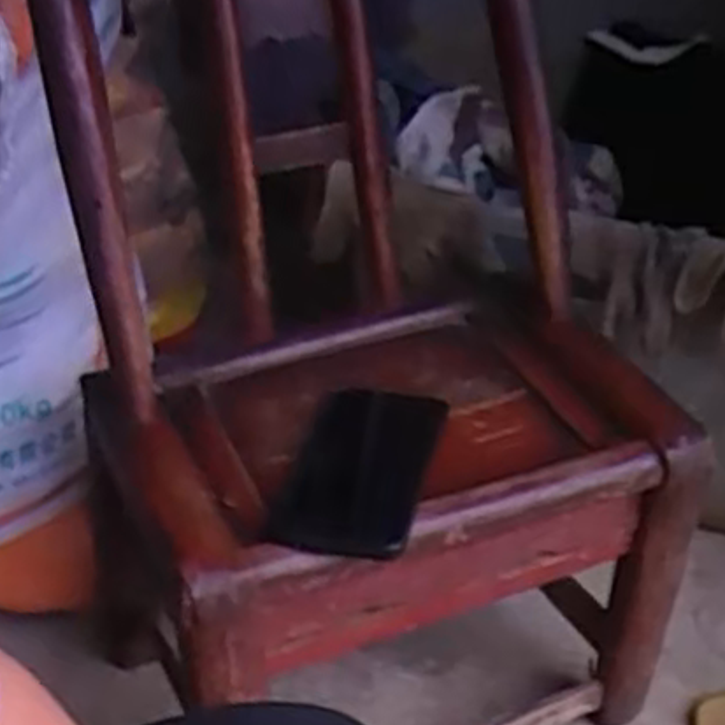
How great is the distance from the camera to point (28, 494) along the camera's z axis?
891mm

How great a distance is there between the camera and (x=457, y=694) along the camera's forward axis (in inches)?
37.08

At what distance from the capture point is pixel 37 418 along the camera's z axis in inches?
33.82

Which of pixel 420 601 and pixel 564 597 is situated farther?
pixel 564 597

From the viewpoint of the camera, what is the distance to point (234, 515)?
0.69 meters

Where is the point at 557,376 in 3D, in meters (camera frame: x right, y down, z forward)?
(0.136, 0.010, 0.802)

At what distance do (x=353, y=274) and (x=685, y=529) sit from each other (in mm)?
362

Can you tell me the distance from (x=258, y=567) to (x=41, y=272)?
0.978 ft

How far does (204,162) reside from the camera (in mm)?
1248

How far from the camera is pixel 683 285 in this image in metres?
0.91

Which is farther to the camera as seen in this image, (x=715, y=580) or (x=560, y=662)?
(x=715, y=580)

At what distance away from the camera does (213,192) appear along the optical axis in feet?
4.16

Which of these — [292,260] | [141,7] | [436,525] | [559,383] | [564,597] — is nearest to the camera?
[436,525]

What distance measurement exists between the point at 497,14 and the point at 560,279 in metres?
0.19

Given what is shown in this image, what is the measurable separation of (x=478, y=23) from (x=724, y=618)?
2.035ft

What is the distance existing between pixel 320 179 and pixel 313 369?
0.35 m

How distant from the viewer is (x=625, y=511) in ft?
2.52

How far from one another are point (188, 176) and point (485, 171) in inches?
13.08

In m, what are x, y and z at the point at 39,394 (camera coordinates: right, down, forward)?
(-0.238, 0.024, 0.849)

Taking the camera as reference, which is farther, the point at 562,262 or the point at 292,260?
the point at 292,260

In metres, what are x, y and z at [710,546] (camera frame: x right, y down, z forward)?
(0.328, 0.174, 1.070)

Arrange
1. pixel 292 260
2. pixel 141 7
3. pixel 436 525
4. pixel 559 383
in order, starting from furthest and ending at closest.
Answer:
pixel 141 7 > pixel 292 260 > pixel 559 383 > pixel 436 525

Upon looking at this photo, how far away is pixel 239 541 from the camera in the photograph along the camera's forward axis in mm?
675
